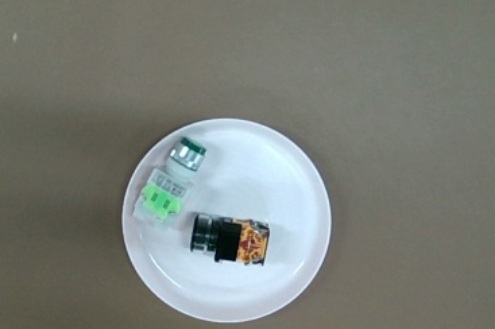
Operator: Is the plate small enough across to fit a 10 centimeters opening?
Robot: Nope
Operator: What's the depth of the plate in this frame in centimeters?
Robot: Depth: 46.5 centimeters.
